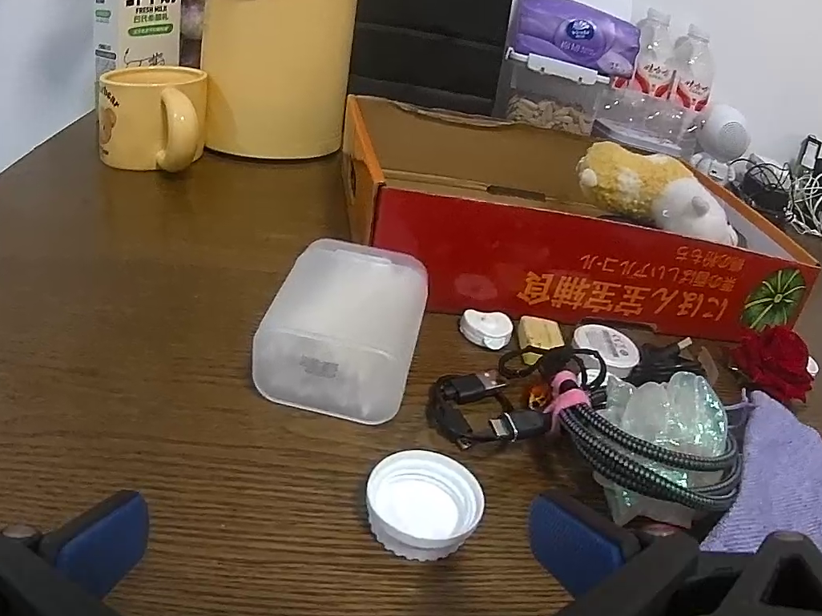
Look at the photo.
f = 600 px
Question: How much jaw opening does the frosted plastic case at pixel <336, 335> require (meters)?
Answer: about 0.06 m

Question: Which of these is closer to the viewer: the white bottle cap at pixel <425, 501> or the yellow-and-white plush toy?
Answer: the white bottle cap

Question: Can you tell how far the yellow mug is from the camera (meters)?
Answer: about 0.43 m

